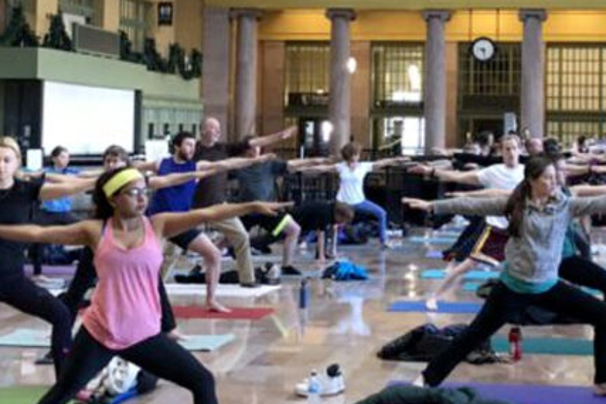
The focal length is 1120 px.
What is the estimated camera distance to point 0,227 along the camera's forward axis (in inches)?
242

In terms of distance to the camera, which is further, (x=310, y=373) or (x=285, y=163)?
(x=285, y=163)

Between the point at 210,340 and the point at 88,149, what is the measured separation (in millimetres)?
18553

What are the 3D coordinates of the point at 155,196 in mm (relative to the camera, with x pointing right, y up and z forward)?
(-1383, 67, 10982)

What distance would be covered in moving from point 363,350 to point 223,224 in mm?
3024

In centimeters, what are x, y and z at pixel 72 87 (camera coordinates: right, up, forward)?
(-526, 268, 2675)

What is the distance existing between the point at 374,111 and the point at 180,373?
35.2 m

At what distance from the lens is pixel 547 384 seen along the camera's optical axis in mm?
7919

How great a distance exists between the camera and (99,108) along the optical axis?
2843 centimetres

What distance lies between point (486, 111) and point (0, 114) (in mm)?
19117

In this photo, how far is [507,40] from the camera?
38.9 m

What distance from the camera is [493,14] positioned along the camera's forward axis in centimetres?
3849

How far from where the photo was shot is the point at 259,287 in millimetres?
12938

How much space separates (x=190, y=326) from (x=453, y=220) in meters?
11.4

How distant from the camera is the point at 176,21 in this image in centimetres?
3733

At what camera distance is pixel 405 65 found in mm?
40423

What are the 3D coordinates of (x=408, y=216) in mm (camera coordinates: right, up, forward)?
(1922, -260, 20530)

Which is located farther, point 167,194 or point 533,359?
point 167,194

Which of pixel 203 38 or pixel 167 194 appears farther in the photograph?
pixel 203 38

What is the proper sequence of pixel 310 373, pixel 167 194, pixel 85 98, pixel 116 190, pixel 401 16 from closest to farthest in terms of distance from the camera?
1. pixel 116 190
2. pixel 310 373
3. pixel 167 194
4. pixel 85 98
5. pixel 401 16

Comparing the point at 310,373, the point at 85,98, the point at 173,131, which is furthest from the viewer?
the point at 173,131

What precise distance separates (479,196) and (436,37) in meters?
28.2

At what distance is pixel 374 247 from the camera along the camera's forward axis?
17622 mm
